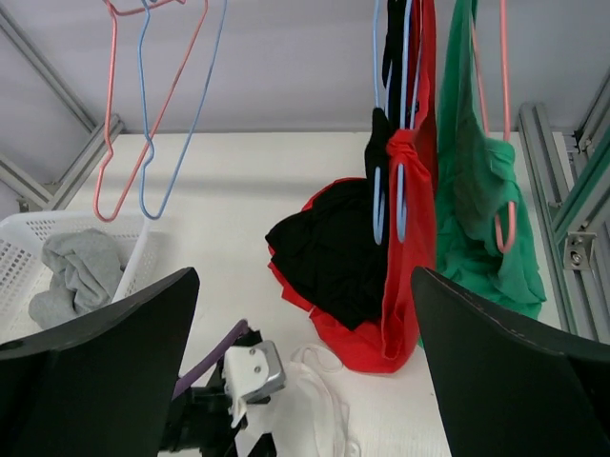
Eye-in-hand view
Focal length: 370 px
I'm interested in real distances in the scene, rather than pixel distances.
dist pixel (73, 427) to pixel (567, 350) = 97 millimeters.
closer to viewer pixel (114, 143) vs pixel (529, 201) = Pixel (529, 201).
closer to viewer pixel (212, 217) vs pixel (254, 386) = Pixel (254, 386).
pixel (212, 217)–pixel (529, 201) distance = 593 millimeters.
